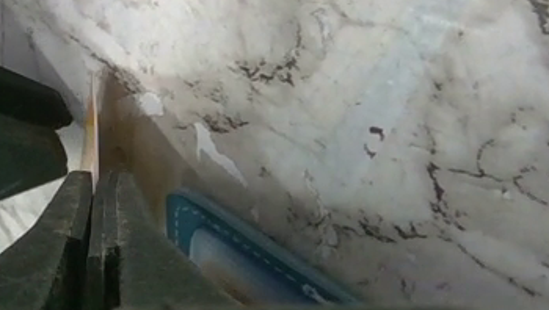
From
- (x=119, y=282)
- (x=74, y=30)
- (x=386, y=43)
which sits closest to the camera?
(x=119, y=282)

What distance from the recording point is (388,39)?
0.110m

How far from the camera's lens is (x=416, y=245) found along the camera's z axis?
0.400 feet

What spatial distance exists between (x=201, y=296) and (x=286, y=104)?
0.056m

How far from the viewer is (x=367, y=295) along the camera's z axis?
13.4 centimetres

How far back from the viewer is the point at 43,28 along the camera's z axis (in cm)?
18.5

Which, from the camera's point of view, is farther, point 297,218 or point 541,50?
point 297,218

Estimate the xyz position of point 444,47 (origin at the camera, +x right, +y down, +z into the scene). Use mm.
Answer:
(24, -16, 104)

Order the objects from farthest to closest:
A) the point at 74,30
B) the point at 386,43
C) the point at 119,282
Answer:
1. the point at 74,30
2. the point at 386,43
3. the point at 119,282

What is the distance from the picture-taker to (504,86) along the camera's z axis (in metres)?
0.101

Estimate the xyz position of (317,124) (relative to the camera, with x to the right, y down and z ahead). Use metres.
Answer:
(0.007, -0.006, 0.127)

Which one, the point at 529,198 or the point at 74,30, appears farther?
the point at 74,30

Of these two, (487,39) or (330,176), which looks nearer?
(487,39)

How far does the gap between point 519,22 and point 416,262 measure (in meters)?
0.046

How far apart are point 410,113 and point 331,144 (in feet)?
0.060

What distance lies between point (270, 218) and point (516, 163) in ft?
0.179

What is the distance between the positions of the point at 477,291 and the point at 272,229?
0.142ft

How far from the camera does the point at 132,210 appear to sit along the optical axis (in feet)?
0.373

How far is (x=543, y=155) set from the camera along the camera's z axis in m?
0.101

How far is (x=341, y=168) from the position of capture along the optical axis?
12.7 centimetres

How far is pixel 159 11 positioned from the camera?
146mm

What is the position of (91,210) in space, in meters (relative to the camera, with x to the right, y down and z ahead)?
(-0.033, 0.010, 0.120)

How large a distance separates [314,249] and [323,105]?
0.102 feet
